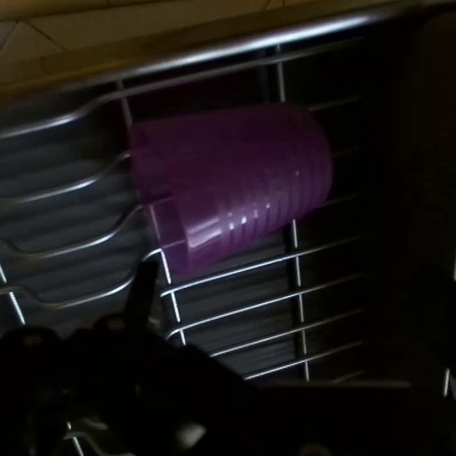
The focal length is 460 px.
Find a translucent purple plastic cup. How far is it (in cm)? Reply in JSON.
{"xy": [231, 165], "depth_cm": 20.0}
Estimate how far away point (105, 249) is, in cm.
27.6
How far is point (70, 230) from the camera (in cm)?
26.8
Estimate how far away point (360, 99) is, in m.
0.267
